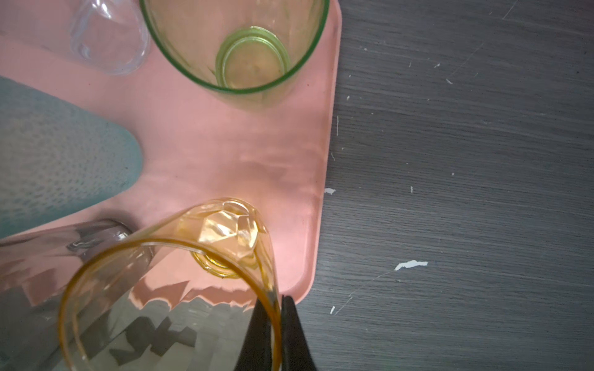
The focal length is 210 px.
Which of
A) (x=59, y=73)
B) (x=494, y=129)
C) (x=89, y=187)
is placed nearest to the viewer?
(x=89, y=187)

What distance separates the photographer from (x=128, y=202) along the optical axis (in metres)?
0.189

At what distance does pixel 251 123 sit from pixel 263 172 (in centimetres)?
4.2

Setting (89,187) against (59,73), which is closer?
(89,187)

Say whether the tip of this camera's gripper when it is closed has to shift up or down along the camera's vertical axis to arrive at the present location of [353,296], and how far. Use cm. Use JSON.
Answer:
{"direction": "down", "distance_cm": 5.5}

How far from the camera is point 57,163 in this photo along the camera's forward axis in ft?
0.338

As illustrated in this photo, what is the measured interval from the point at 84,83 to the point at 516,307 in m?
0.465

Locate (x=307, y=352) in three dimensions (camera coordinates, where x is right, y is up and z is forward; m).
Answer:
(0.007, -0.047, 0.062)

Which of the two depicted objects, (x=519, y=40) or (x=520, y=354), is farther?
(x=520, y=354)

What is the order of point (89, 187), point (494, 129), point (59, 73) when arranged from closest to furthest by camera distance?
1. point (89, 187)
2. point (59, 73)
3. point (494, 129)

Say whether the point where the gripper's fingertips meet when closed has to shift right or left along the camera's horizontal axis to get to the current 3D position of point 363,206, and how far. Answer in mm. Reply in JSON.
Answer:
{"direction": "right", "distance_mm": 77}

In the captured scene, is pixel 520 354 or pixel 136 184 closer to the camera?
pixel 136 184

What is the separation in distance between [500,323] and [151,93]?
1.341 ft

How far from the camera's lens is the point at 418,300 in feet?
0.705

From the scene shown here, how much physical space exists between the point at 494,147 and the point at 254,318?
10.24 inches

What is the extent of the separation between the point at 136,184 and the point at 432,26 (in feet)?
0.975

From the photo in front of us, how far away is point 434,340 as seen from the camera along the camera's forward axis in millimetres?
221

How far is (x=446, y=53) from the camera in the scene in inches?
7.40

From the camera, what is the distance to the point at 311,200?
0.195m

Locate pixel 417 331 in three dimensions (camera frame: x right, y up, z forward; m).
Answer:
(0.140, -0.144, 0.219)

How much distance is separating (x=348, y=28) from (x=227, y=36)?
106 millimetres

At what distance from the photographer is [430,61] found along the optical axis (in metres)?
0.188

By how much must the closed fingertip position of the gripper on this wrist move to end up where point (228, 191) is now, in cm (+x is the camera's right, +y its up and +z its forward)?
(-5.2, 4.6, 9.7)

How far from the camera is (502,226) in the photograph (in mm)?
209

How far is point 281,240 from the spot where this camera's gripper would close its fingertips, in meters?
0.105

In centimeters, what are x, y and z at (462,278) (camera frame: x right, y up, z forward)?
(18.3, -8.8, 21.4)

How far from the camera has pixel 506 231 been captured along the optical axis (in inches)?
8.27
